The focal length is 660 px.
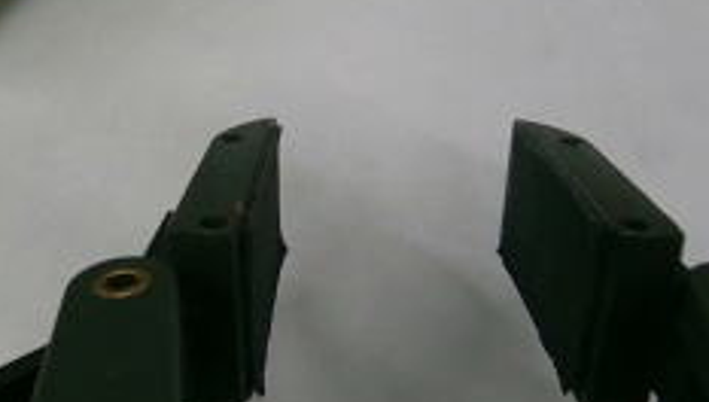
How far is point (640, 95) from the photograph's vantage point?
0.465 ft

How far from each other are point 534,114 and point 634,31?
36mm

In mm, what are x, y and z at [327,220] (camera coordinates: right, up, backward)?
(-5, -4, -123)

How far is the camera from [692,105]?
14.1cm

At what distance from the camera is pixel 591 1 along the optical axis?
15.6 centimetres

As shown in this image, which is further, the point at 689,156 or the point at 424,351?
the point at 689,156

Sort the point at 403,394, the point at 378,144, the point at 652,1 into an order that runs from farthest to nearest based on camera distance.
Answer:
the point at 652,1 > the point at 378,144 > the point at 403,394

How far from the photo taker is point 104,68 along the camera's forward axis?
0.140 meters

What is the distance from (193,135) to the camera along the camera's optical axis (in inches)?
5.20

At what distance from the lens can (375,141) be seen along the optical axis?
13.3cm

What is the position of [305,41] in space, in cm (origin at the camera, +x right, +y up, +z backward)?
(-1.1, 3.6, -14.6)

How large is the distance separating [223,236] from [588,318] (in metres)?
0.042

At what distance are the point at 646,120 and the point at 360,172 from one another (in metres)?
0.061

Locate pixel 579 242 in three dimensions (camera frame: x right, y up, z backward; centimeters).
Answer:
(2.6, -0.5, -7.7)

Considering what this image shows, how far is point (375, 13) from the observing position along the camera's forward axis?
0.151 metres

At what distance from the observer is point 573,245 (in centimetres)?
7.9

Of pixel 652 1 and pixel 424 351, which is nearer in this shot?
pixel 424 351

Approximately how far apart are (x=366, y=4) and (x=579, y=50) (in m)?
0.049

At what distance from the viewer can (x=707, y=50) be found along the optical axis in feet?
0.490

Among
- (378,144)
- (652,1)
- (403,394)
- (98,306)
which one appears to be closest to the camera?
(98,306)

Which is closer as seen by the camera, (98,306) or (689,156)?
(98,306)

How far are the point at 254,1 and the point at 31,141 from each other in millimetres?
58

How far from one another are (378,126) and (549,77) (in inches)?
1.58
